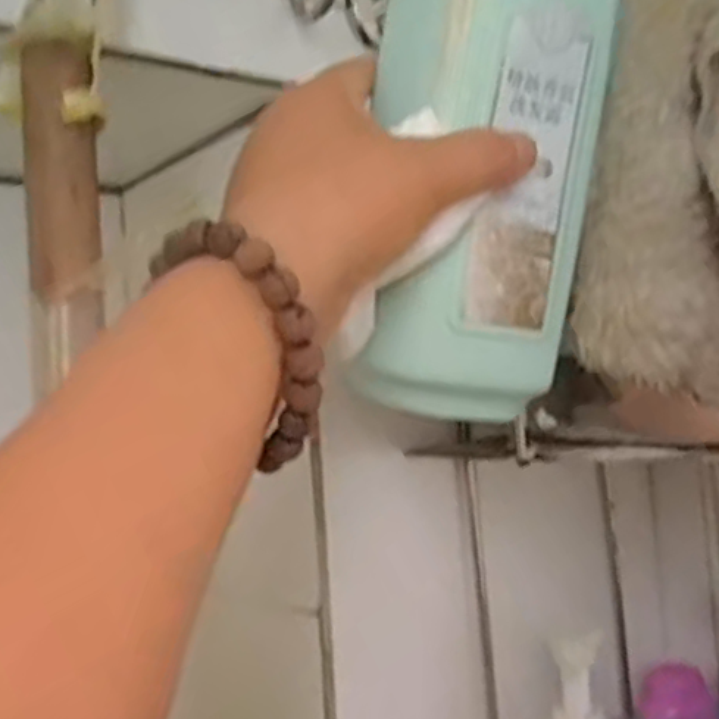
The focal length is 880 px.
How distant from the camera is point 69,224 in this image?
0.305 metres

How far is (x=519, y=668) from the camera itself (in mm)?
481

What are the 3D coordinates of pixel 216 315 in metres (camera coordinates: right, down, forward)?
(-0.034, -0.011, 0.216)

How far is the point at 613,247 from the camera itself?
1.013ft

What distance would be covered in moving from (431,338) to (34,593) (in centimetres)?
16.6

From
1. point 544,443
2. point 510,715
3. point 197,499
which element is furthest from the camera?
point 510,715

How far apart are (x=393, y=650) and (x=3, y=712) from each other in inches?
13.05

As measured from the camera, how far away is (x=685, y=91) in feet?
0.933

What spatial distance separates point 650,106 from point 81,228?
7.85 inches

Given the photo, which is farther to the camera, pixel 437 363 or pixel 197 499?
pixel 437 363

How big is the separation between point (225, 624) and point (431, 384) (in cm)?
22.3

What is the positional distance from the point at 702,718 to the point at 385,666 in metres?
0.190

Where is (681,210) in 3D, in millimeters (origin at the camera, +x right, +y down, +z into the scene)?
(113, -52, 299)

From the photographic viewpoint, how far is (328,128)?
0.266 meters

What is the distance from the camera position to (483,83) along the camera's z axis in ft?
0.956

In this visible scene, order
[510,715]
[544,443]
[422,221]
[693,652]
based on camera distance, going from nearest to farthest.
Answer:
[422,221], [544,443], [510,715], [693,652]

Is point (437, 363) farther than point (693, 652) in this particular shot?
No

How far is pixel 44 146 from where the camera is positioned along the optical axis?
30.6cm

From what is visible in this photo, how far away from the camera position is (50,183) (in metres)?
0.305

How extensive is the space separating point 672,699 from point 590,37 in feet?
1.282

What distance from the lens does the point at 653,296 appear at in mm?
306

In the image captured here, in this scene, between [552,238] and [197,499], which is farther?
[552,238]

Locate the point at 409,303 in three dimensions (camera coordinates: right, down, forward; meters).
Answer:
(0.017, -0.019, 0.304)
